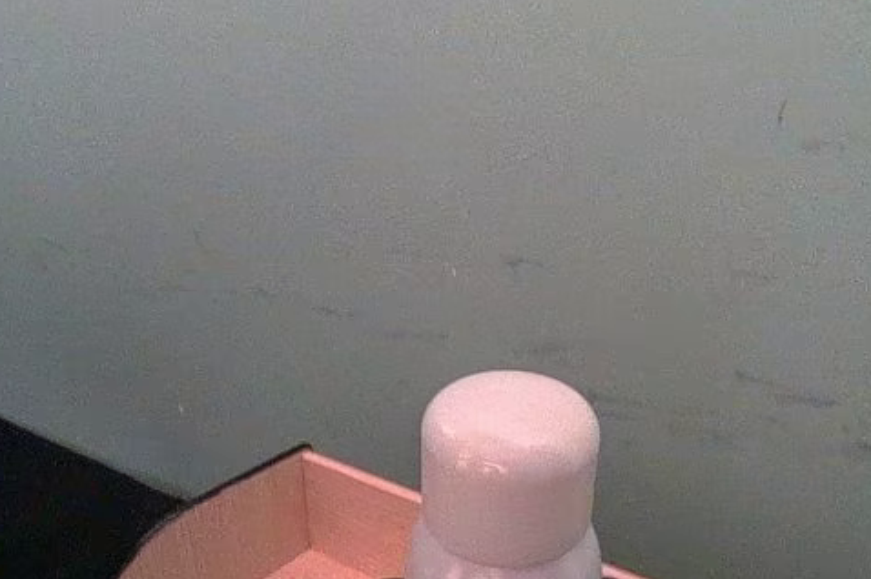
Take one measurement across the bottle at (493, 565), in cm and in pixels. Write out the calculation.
Actual size ~ 3.8 cm
Endpoints: (405, 567), (600, 564)
Size in the image = sqrt((600 - 405)**2 + (567 - 564)**2) = 195 px
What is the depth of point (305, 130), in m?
0.37
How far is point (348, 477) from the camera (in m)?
0.32
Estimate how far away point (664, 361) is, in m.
0.31
